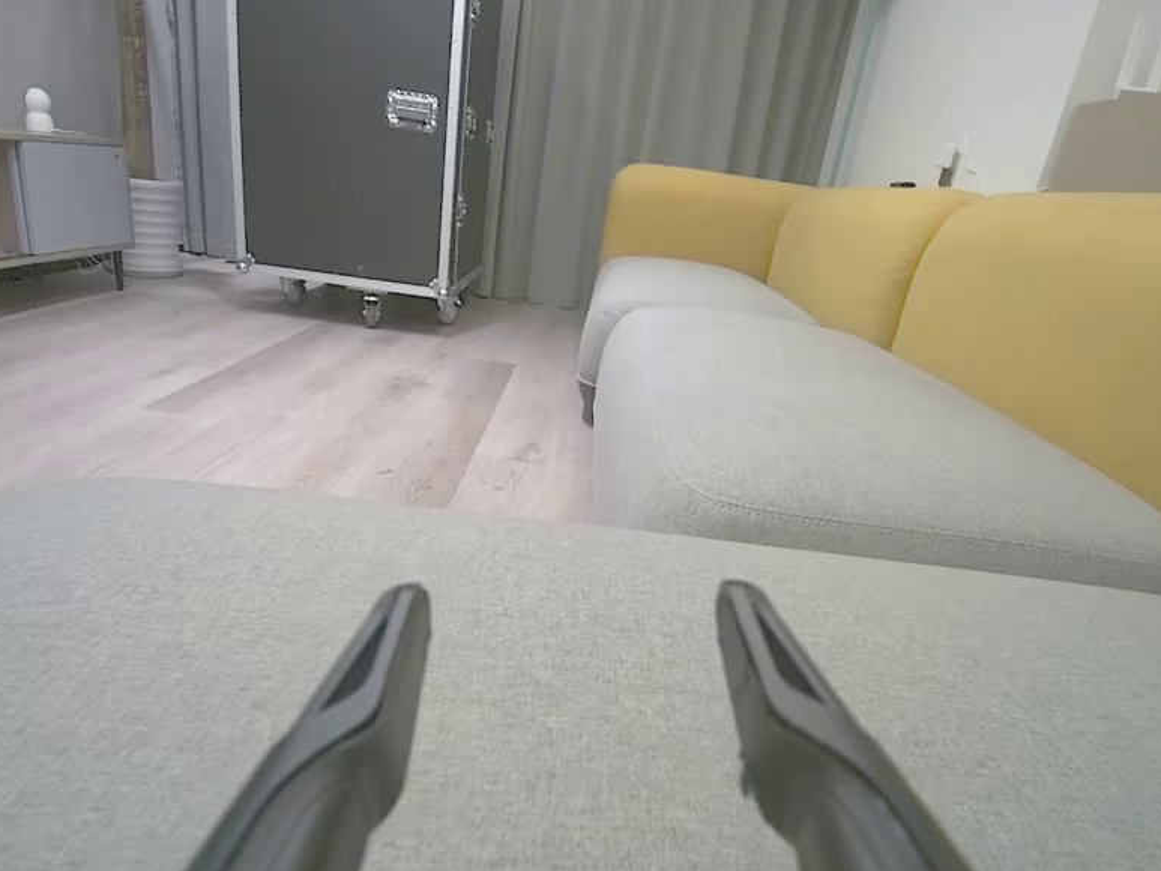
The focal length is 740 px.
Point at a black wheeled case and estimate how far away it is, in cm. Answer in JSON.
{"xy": [352, 126], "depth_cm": 225.9}
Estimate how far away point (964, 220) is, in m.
1.37
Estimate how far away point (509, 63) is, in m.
3.11
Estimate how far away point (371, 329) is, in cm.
249.3
